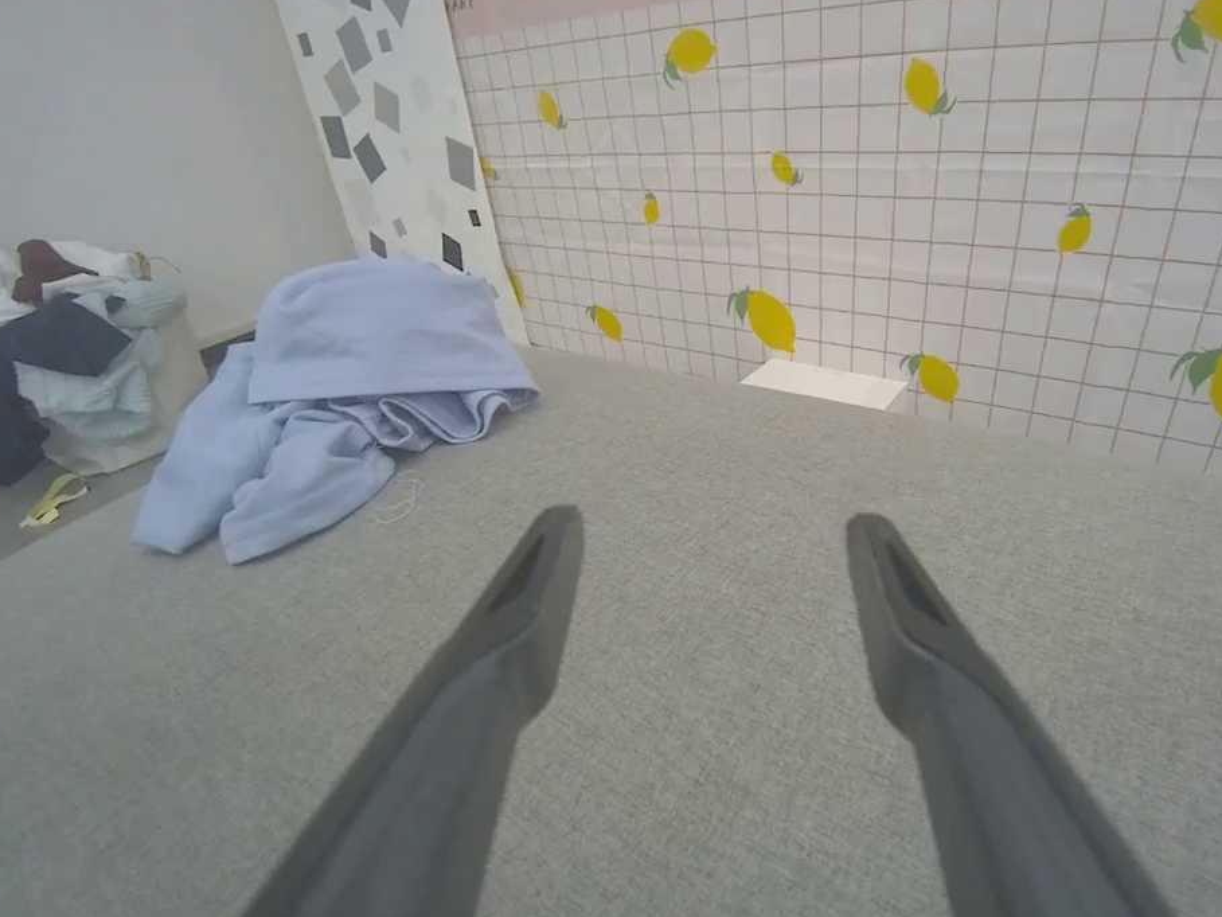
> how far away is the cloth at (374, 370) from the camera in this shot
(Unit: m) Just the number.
0.382
